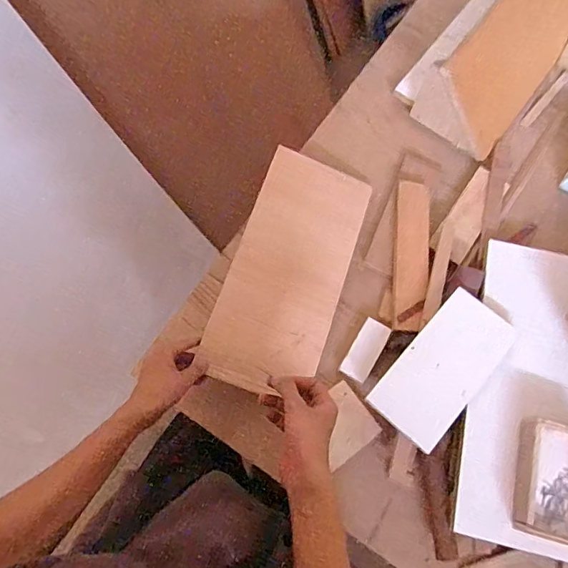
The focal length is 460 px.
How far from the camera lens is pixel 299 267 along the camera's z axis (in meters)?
0.723

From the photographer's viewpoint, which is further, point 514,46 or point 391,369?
point 514,46

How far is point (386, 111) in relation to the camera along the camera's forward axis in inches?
33.13

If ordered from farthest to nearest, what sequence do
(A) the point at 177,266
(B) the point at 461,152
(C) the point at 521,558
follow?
1. (A) the point at 177,266
2. (B) the point at 461,152
3. (C) the point at 521,558

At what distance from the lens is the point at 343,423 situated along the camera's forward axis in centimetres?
67.1

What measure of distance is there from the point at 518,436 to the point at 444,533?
167mm

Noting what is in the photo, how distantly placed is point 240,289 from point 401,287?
25.5 cm

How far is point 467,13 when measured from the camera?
851 mm

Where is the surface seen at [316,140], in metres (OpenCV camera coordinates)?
(0.058, -0.254, 0.813)

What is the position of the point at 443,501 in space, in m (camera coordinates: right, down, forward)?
(0.220, 0.299, 0.630)

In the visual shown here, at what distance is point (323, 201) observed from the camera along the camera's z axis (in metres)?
0.754

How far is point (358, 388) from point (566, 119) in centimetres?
63.6

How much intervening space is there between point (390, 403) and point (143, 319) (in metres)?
0.876

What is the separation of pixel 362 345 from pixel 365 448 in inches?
5.90

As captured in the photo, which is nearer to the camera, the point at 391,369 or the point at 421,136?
the point at 391,369

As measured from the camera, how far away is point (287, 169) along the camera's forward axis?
2.449 feet

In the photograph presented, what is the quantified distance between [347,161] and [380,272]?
20.9 centimetres

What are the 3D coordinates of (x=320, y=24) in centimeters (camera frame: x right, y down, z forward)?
(13.2, -95.1, 168.2)

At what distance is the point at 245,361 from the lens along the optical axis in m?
0.675

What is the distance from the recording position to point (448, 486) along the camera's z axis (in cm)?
63.3

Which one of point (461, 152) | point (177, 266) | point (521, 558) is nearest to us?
point (521, 558)

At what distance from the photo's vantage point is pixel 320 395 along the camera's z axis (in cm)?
55.2
